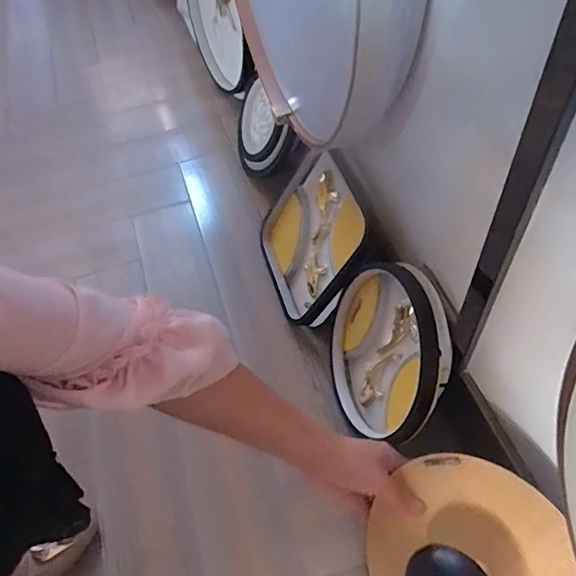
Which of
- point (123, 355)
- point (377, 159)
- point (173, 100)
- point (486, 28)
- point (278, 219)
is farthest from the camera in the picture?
point (173, 100)

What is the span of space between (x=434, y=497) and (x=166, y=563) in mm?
288

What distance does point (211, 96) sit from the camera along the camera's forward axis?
101.5cm

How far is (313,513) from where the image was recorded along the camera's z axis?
0.553m

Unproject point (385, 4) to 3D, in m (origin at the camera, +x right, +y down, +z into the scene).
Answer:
(0.074, -0.214, 0.399)

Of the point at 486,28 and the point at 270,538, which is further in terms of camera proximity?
the point at 270,538

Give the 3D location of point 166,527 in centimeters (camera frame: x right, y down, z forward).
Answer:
(-13.1, 25.8, 55.6)

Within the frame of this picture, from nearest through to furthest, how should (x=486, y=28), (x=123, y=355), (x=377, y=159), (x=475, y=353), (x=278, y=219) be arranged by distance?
(x=123, y=355)
(x=486, y=28)
(x=475, y=353)
(x=377, y=159)
(x=278, y=219)

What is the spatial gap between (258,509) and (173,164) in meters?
0.628

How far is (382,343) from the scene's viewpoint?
1.936ft

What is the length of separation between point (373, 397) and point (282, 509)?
16.1 centimetres

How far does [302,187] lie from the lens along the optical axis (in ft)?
2.505

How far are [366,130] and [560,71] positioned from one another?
250 mm

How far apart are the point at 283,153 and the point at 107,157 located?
32.5 centimetres

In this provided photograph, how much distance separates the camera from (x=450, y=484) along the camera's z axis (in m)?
0.469

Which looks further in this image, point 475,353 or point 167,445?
point 167,445

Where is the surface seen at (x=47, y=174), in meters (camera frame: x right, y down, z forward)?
(-0.426, -0.201, 0.925)

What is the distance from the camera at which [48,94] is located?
2.935 ft

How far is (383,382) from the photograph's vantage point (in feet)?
1.917

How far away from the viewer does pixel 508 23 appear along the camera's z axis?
461mm

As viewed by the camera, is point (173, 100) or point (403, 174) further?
point (173, 100)

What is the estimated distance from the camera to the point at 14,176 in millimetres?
900

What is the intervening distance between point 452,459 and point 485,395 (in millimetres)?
88
